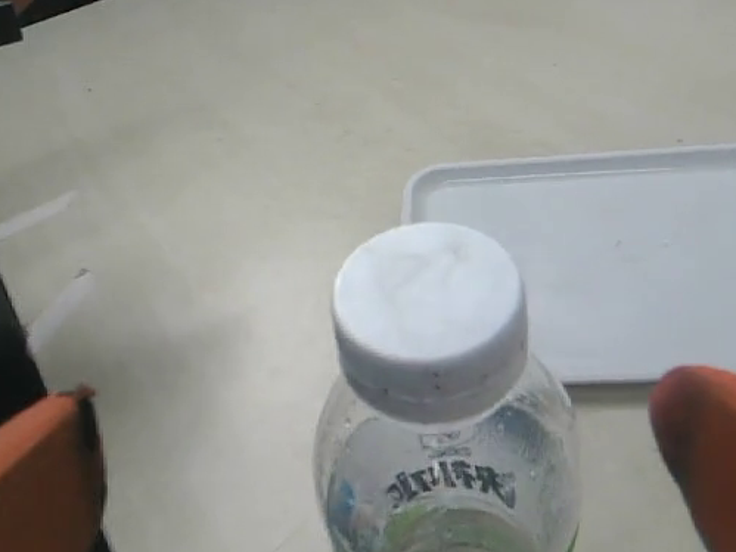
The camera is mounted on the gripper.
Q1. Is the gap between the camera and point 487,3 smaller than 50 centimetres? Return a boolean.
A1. false

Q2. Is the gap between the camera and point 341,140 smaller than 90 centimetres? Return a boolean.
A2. true

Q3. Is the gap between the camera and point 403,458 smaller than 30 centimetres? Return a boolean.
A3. true

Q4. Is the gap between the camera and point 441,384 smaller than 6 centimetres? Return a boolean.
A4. false

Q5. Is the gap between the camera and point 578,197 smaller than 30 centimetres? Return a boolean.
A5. false

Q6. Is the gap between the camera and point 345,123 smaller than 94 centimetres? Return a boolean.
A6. true

